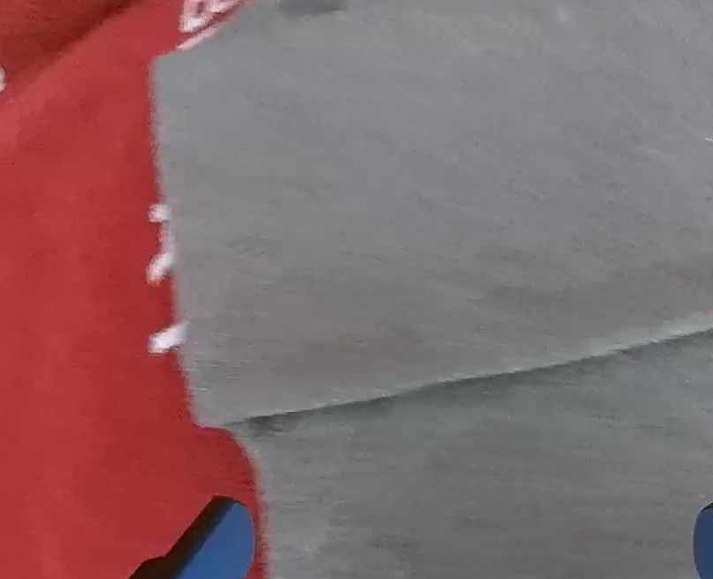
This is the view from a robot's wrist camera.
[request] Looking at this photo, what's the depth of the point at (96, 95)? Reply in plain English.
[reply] Seen from the camera, the point at (96, 95) lies at a depth of 250 mm.
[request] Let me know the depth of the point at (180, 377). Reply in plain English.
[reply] The point at (180, 377) sits 196 mm from the camera.
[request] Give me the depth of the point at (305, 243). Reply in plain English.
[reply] From the look of it, the point at (305, 243) is 184 mm from the camera.
